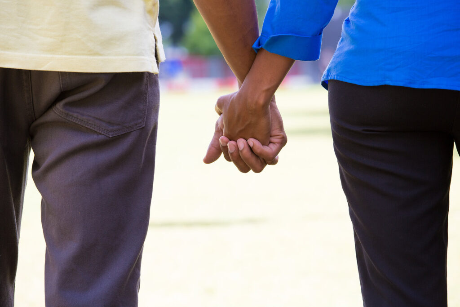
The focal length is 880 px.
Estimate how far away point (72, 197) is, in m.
1.364
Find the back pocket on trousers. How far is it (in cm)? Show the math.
Position in the image: (104, 101)
Opposite edges: (58, 97), (147, 104)
Size in pixels = √((147 − 58)² + (104 − 97)²) = 89 px
True size ≈ 14.0 cm
Depth = focal length × true size / size in pixels = 880 × 14.0 / 89 = 138.4 cm
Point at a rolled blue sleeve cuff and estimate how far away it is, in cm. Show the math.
Position in the image: (291, 46)
Opposite edges: (254, 43), (320, 49)
Size in pixels = √((320 − 254)² + (49 − 43)²) = 66 px
True size ≈ 11.9 cm
Depth = focal length × true size / size in pixels = 880 × 11.9 / 66 = 158.7 cm
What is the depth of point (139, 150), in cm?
141.0
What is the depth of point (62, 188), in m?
1.366
